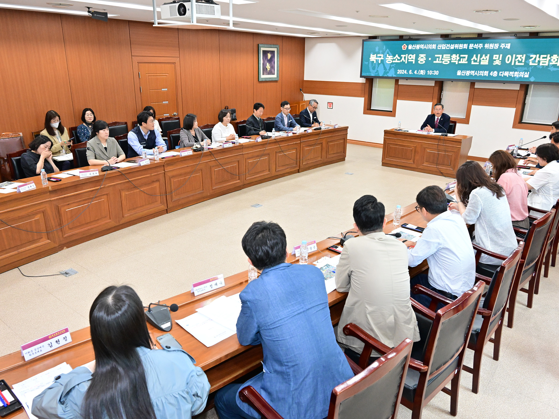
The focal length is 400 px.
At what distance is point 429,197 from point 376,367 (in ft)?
4.87

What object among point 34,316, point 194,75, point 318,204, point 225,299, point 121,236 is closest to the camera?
point 225,299

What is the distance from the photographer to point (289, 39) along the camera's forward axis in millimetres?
10653

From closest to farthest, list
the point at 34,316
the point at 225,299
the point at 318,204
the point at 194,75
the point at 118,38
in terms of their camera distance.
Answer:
the point at 225,299, the point at 34,316, the point at 318,204, the point at 118,38, the point at 194,75

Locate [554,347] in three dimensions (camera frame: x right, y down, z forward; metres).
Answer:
(2.05, 1.03, 2.93)

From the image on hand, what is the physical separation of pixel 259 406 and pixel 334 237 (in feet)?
5.52

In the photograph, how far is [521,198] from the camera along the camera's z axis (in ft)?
11.7

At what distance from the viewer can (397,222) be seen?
3.45m

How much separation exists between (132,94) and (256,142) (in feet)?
9.54

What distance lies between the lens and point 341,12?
5940 millimetres

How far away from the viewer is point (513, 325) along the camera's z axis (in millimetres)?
3193

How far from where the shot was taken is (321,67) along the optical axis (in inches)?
433

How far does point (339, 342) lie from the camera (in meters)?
2.22

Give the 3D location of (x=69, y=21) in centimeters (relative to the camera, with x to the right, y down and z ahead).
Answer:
(-345, -309, 661)

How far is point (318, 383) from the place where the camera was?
5.24 feet

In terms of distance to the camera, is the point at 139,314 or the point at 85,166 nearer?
the point at 139,314

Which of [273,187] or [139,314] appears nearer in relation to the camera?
[139,314]

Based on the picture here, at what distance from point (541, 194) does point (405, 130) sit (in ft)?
13.7

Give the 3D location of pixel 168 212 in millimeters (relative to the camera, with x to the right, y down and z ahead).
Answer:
(-1548, 48, 5579)

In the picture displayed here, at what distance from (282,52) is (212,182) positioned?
6045 mm

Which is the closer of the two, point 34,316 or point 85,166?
point 34,316

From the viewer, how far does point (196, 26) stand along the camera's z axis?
12.4 ft

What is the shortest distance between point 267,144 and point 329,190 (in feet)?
4.31
